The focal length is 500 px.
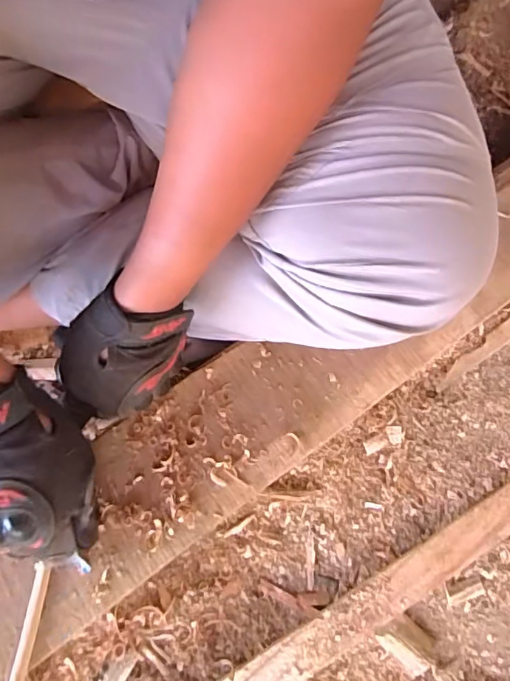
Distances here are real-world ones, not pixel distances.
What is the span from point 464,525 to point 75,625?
13.57 inches

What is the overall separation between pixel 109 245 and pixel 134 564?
0.857 ft

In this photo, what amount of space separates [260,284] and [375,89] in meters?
0.15

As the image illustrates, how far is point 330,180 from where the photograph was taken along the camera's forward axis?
13.05 inches

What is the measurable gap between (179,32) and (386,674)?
551 mm

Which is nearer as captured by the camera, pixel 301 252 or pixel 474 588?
pixel 301 252

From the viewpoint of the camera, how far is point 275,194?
0.34 m

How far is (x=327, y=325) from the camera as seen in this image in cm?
37.3

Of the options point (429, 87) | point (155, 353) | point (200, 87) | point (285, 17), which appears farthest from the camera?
point (155, 353)

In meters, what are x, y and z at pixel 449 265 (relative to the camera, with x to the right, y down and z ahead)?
(0.126, -0.049, 0.320)

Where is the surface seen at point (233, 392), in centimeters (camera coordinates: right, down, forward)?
(-1.8, 4.6, 45.0)

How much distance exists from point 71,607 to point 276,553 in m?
0.18

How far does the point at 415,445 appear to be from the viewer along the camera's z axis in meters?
0.51

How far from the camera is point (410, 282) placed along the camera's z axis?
1.075 feet

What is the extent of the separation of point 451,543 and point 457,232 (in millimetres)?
302

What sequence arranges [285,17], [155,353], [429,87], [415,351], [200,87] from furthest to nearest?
[415,351] > [155,353] > [429,87] > [200,87] > [285,17]

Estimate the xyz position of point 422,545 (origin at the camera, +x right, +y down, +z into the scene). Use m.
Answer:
(0.155, 0.189, 0.471)

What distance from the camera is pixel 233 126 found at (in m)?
0.30

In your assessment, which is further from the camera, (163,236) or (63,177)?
(63,177)

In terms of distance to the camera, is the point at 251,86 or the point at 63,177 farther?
the point at 63,177

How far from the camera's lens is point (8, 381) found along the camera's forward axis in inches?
13.77

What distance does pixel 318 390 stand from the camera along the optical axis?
44.9 centimetres

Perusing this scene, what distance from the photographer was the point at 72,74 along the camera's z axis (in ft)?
1.15
